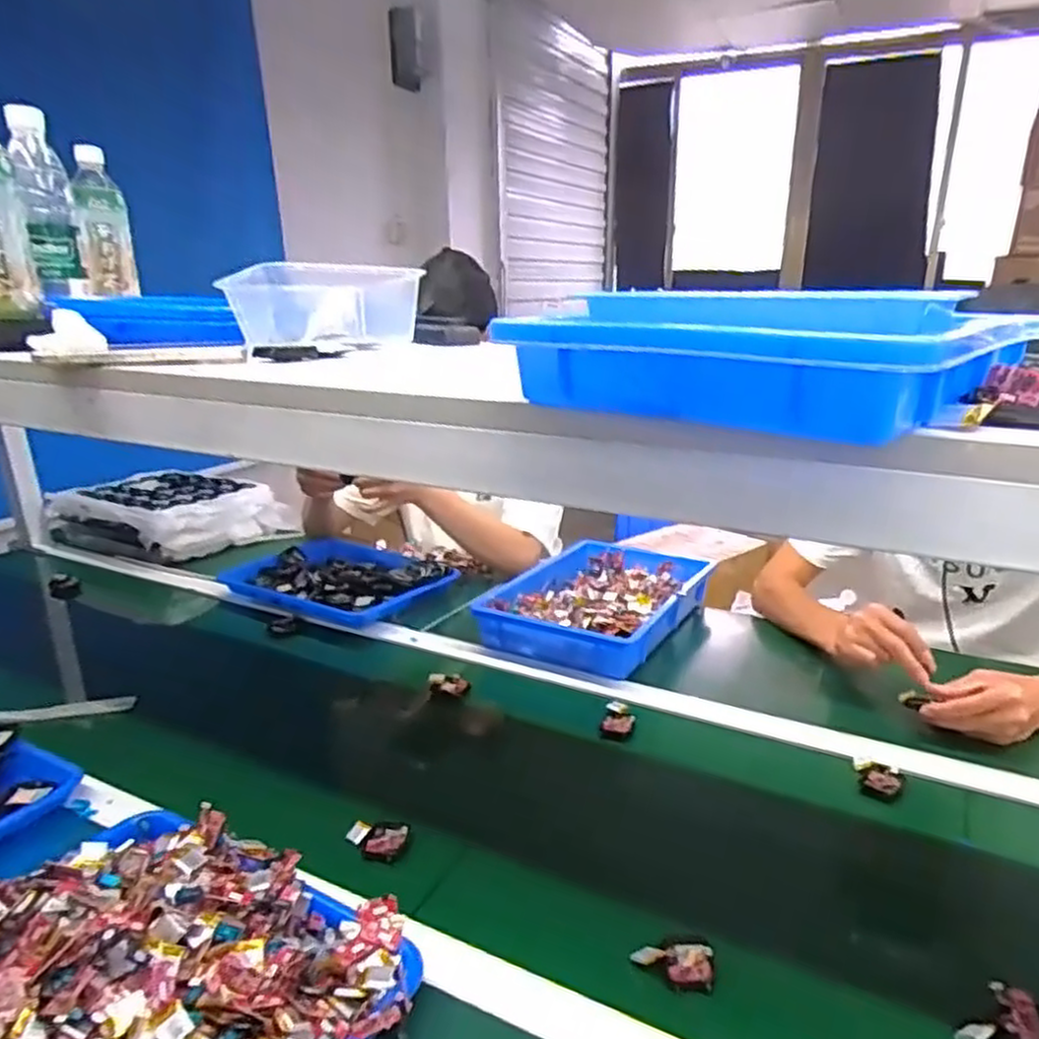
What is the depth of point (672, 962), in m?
0.570
